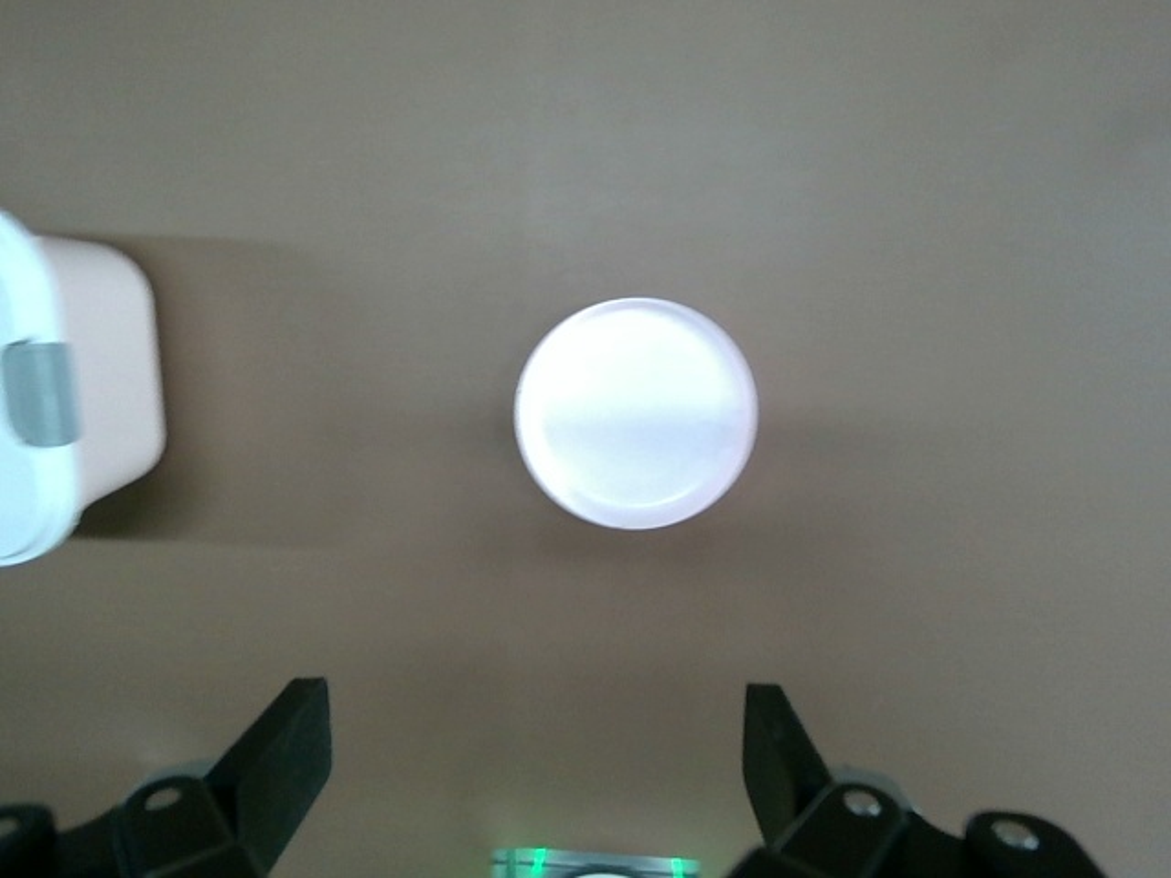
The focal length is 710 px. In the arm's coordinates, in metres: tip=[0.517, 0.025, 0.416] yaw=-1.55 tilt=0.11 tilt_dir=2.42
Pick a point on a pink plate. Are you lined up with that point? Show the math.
Pink plate: pixel (633, 416)
Spot straight below the gripper: (608, 415)
Offset right in the image ≈ 0.021 m
Offset up in the image ≈ 0.000 m
Image right, in the arm's axes = (cos(yaw), sin(yaw)) = (cos(-1.55), sin(-1.55)) = (0.021, -1.000)
Image up, in the arm's axes = (-sin(yaw), cos(yaw)) = (1.000, 0.021)
Move = offset right × image right + offset up × image up = 0.021 × (0.021, -1.000) + 0.000 × (1.000, 0.021) = (0.000, -0.021) m
New position = tip + move = (0.517, 0.025) + (0.000, -0.021) = (0.517, 0.004) m
Length of the move = √(0.000² + (-0.021)²) = 0.021 m
Lined up (within 0.02 m)? 0.021 ≥ 0.02, so no
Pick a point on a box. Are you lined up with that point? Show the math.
Box: pixel (55, 421)
Spot straight below the gripper: (608, 415)
Offset right in the image ≈ -0.342 m
Offset up in the image ≈ 0.023 m
Image right, in the arm's axes = (cos(yaw), sin(yaw)) = (cos(-1.55), sin(-1.55)) = (0.021, -1.000)
Image up, in the arm's axes = (-sin(yaw), cos(yaw)) = (1.000, 0.021)
Move = offset right × image right + offset up × image up = -0.342 × (0.021, -1.000) + 0.023 × (1.000, 0.021) = (0.016, 0.342) m
New position = tip + move = (0.517, 0.025) + (0.016, 0.342) = (0.533, 0.367) m
Length of the move = √(0.016² + 0.342²) = 0.342 m
Lined up (within 0.02 m)? 0.342 ≥ 0.02, so no
